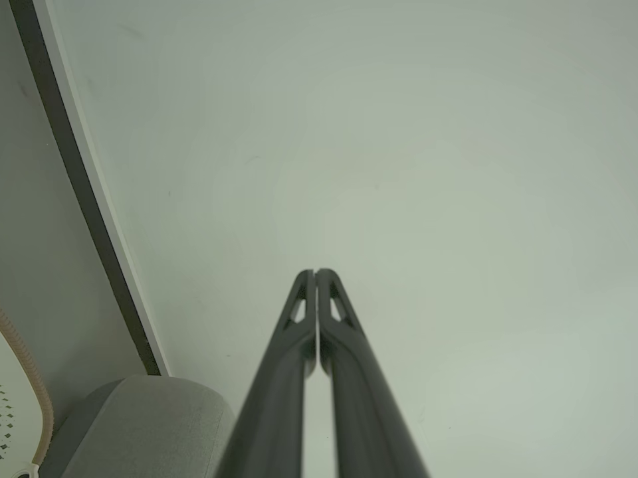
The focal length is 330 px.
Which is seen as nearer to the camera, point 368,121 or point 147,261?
point 368,121

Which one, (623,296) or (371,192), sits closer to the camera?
(371,192)

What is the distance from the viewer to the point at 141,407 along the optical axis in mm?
579

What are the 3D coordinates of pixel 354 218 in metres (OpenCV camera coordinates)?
(0.074, -0.042, 0.680)

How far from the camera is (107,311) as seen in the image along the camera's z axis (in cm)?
75.2

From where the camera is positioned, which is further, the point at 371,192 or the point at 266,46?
the point at 371,192

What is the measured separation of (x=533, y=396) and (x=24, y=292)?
1.297 meters

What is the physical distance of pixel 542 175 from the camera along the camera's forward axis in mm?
630

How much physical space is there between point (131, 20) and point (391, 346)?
34.89 inches

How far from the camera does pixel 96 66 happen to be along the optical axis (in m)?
0.541

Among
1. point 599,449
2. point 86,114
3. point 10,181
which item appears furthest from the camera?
point 599,449

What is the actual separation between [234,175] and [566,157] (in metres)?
0.632

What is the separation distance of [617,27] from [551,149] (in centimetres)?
20.2

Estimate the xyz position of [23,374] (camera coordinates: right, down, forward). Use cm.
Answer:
(-37.6, 17.3, 37.7)

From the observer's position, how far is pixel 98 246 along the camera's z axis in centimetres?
71.1

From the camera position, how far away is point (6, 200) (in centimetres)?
49.7

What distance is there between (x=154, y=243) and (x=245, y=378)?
48.5cm

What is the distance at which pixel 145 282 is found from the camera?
2.518 feet

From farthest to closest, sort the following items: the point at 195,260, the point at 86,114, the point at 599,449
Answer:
the point at 599,449
the point at 195,260
the point at 86,114

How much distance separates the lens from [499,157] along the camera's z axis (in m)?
0.616

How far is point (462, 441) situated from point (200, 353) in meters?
0.930

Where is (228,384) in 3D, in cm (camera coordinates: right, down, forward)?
(-27.4, 44.0, 94.8)

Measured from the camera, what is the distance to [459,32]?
0.520 m
